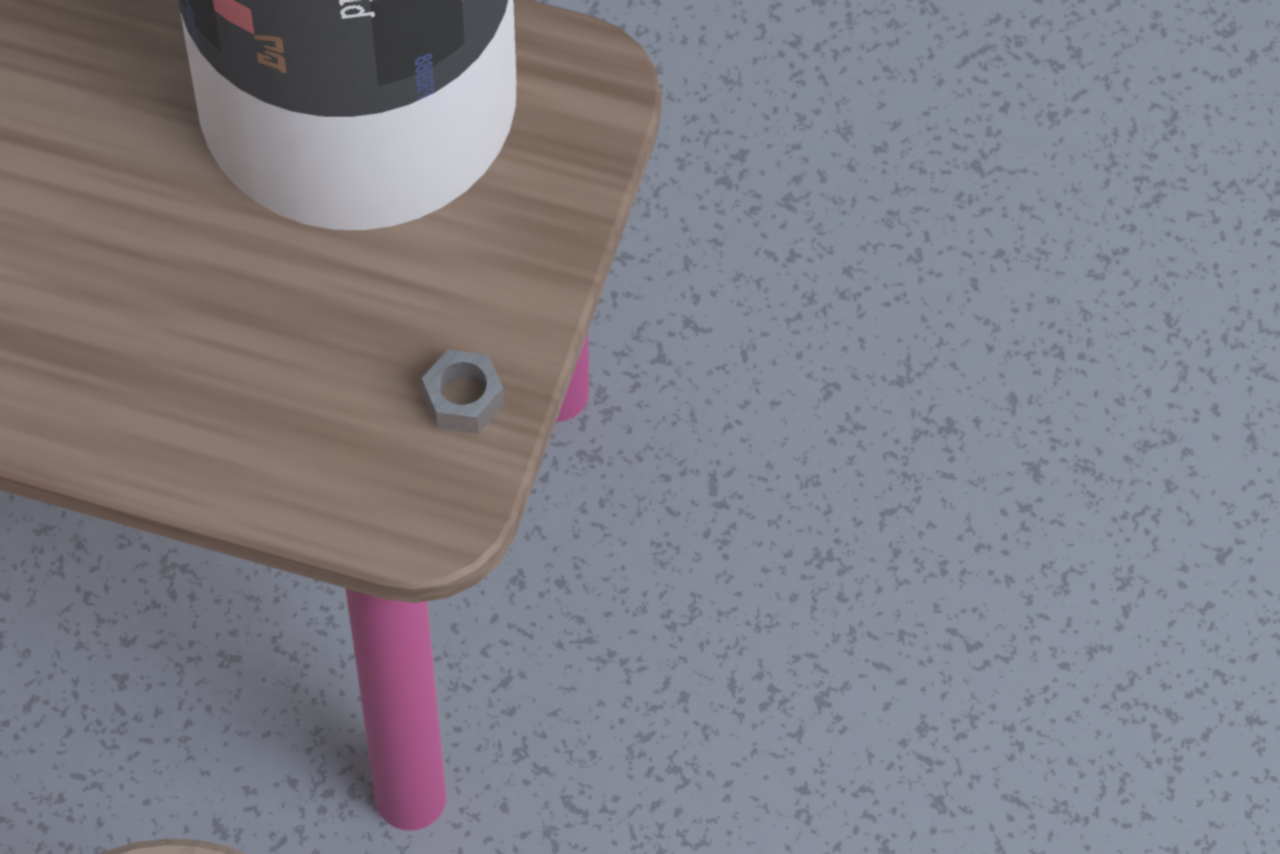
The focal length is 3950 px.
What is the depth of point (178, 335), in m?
0.720
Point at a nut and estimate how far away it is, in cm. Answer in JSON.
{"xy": [461, 370], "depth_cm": 71.3}
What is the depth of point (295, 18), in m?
0.667
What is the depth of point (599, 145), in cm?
73.9
